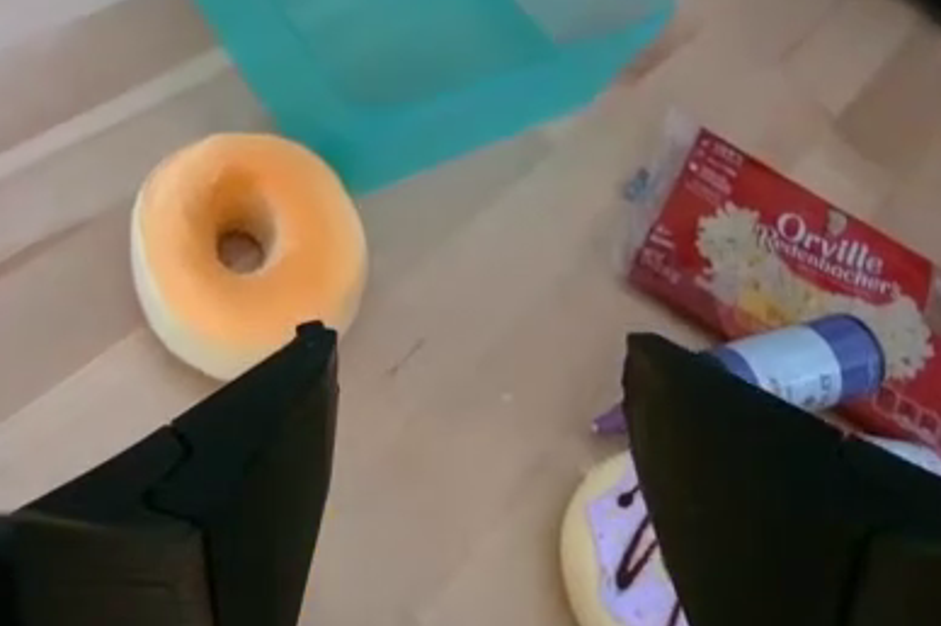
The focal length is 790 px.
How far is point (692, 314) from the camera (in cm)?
35.1
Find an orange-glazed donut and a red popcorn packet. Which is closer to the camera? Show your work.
Orange-glazed donut: at (243, 185), depth ≈ 29.4 cm
Red popcorn packet: at (750, 253), depth ≈ 36.8 cm
Comparison: 29.4 < 36.8
Closer to the camera: orange-glazed donut
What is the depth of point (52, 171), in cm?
31.3
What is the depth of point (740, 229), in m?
0.375
